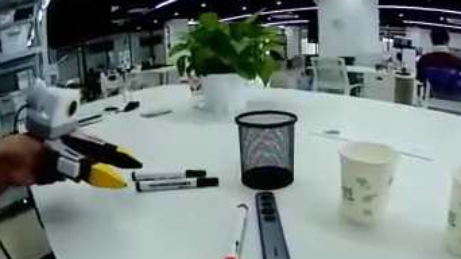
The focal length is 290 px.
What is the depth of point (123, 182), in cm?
32.9
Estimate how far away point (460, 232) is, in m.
0.239
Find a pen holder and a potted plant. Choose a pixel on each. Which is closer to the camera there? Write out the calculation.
Pen holder: pixel (264, 130), depth ≈ 37.5 cm
Potted plant: pixel (227, 53), depth ≈ 79.0 cm
Depths: 37.5 < 79.0
Closer to the camera: pen holder
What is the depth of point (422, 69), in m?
2.239
